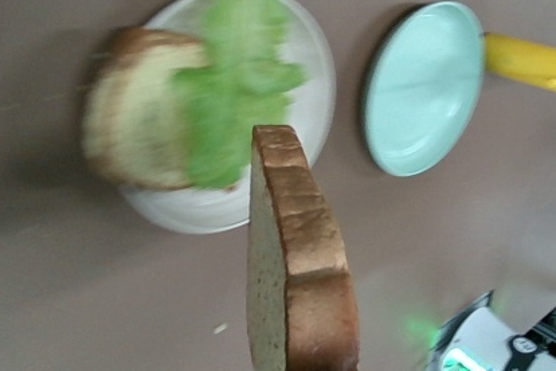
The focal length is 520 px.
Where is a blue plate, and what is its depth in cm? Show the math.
Pixel: (427, 69)
Opposite edges: (404, 176), (444, 1)
Apparent size = √((444 - 404)² + (176 - 1)²) = 180 px
True size ≈ 19.9 cm
Depth = focal length × true size / apparent size = 520 × 19.9 / 180 = 57.5 cm
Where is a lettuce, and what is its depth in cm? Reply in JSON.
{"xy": [231, 96], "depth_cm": 38.1}
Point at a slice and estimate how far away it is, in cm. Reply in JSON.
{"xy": [302, 312], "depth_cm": 12.4}
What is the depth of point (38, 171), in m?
0.347
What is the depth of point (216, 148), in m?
0.389
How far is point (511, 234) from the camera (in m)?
1.023
